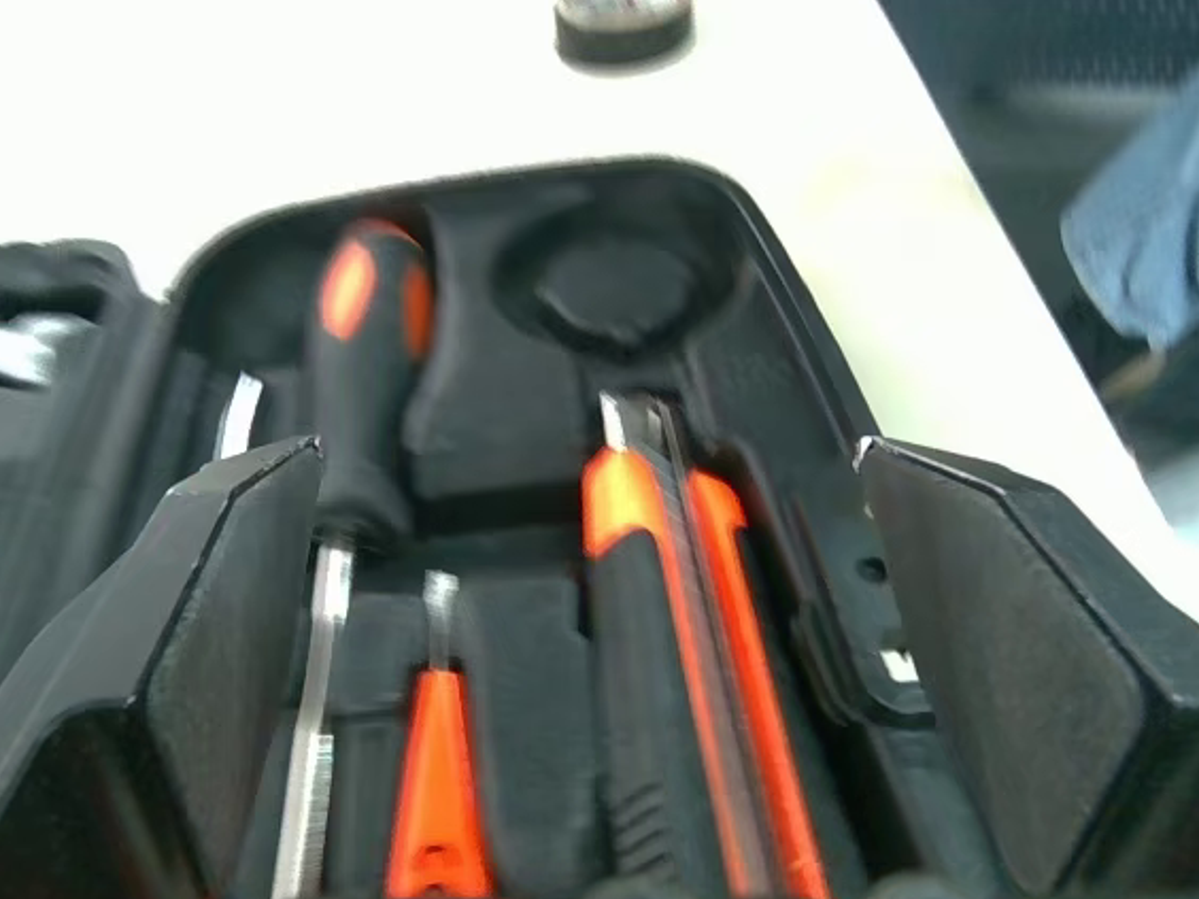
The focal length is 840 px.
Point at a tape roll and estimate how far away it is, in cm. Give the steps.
Location: (626, 11)
Edges: (555, 19), (691, 19)
Size in pixels = 691 − 555 = 136 px
Physical size ≈ 4.7 cm
Distance = focal length × physical size / size in pixels = 840 × 4.7 / 136 = 29.0 cm
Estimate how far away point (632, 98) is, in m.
0.280
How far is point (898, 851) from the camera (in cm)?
10.6
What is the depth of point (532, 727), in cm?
12.4
